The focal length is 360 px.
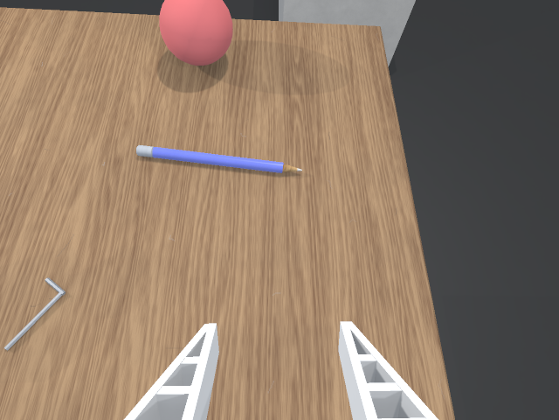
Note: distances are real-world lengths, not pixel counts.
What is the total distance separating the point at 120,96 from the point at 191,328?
0.738ft

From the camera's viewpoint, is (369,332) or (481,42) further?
(481,42)

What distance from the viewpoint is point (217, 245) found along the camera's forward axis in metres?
0.276

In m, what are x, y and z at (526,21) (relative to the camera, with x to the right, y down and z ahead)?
(1.250, -0.953, 1.814)

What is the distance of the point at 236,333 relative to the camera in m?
0.248

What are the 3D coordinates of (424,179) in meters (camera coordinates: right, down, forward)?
(0.551, -0.114, 1.357)

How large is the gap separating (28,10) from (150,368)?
390 millimetres

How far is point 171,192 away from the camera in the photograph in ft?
0.965

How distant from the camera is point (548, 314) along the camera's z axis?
1156mm

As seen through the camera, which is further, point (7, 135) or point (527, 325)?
point (527, 325)

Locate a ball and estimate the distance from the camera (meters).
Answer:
(196, 30), 0.306 meters

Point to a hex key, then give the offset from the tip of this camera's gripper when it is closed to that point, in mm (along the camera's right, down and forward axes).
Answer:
(39,314), offset (-163, 32, 134)

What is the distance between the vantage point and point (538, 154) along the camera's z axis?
144.2 cm

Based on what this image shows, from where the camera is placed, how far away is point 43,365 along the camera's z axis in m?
0.233

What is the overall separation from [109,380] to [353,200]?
0.219m

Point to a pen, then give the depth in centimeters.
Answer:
(214, 159), 30.0 centimeters

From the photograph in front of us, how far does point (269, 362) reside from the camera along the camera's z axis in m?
0.241

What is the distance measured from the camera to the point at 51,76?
1.119ft

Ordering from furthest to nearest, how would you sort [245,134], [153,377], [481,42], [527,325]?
[481,42] > [527,325] > [245,134] > [153,377]

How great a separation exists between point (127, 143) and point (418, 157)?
50.86 inches
